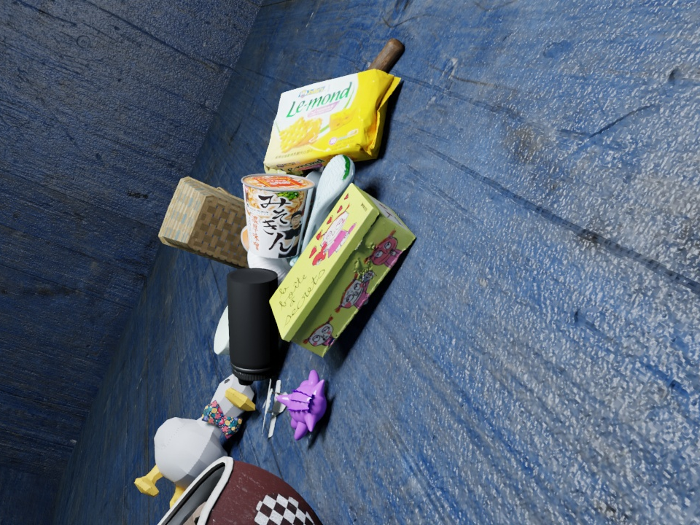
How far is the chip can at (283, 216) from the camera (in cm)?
125.1
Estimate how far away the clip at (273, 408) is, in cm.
110.1
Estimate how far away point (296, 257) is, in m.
1.188
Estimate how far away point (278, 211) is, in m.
1.069
